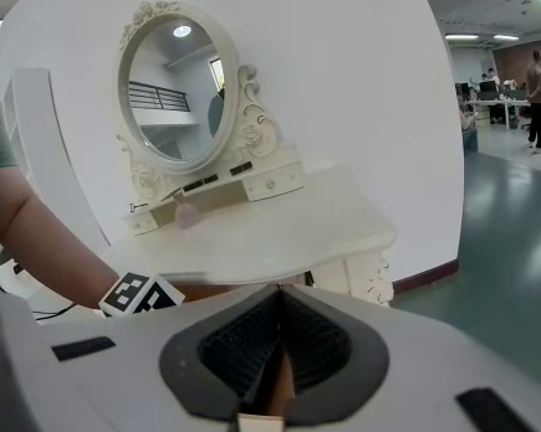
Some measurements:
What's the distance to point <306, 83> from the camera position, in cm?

Around 52.4 centimeters

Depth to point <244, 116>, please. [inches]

Around 22.7 inches

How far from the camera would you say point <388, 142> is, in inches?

Around 22.6 inches

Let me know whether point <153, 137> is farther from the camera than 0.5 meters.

Yep

